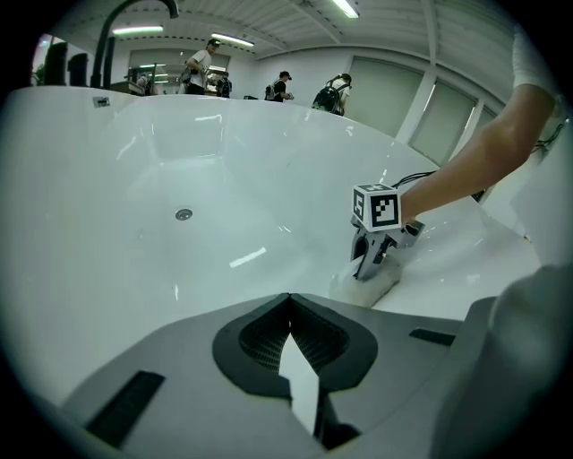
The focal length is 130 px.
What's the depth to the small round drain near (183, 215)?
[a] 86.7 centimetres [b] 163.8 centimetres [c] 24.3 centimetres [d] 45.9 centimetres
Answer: d
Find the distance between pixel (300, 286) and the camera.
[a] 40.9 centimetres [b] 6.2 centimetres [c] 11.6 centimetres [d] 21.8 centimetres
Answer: a
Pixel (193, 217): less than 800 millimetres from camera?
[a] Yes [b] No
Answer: a
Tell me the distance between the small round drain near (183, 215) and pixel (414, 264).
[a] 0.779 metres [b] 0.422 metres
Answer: a
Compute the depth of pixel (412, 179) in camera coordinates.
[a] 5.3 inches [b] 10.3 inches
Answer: b
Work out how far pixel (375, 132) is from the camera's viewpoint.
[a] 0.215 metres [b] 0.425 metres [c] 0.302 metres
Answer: c
